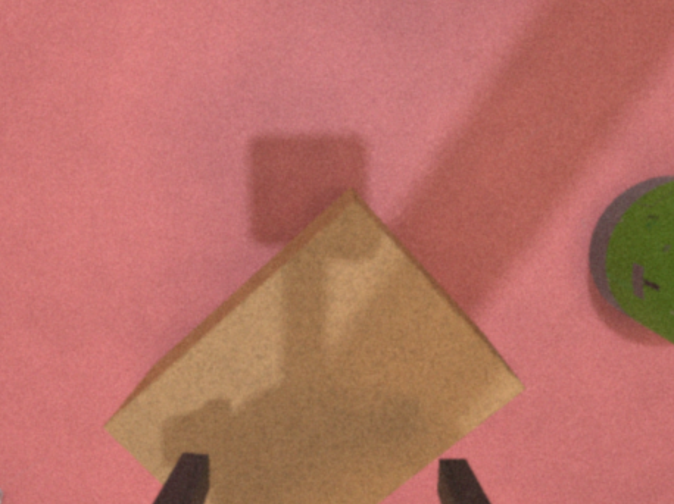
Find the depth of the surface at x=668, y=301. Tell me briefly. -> The surface at x=668, y=301 sits 0.182 m from the camera.
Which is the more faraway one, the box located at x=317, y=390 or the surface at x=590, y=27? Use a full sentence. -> Seen from the camera, of the box located at x=317, y=390 and the surface at x=590, y=27 the further one is the surface at x=590, y=27.
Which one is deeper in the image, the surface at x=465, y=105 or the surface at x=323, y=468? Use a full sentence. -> Of the surface at x=323, y=468 and the surface at x=465, y=105, the one farther from the camera is the surface at x=465, y=105.
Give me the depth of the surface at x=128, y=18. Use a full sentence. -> The estimated depth of the surface at x=128, y=18 from the camera is 0.218 m.
